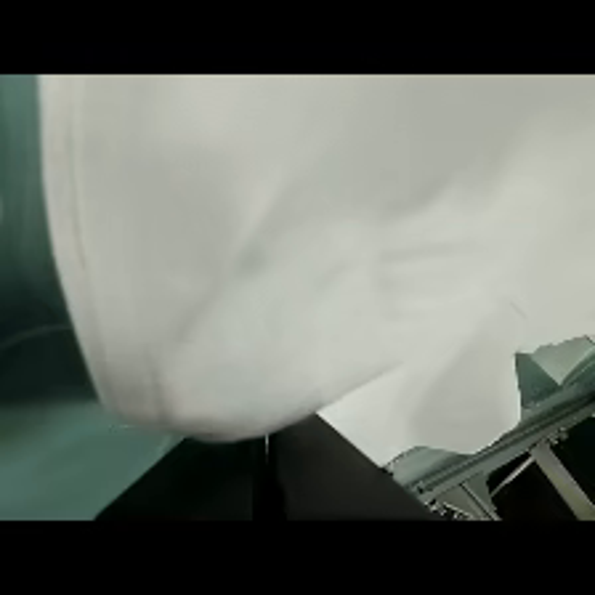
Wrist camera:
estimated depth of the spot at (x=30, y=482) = 15.1 cm.
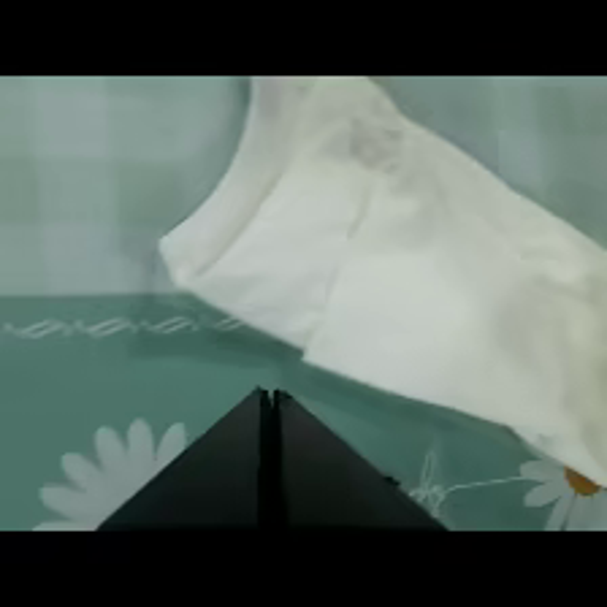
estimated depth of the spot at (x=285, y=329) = 38.5 cm.
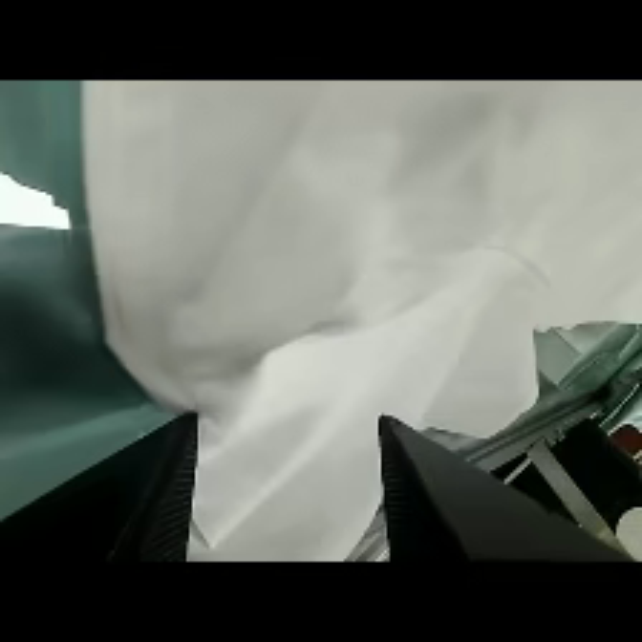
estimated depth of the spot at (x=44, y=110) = 9.7 cm.
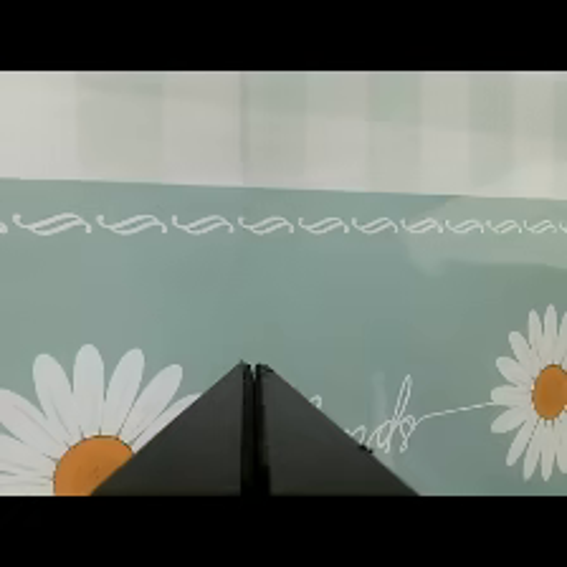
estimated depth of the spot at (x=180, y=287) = 29.1 cm.
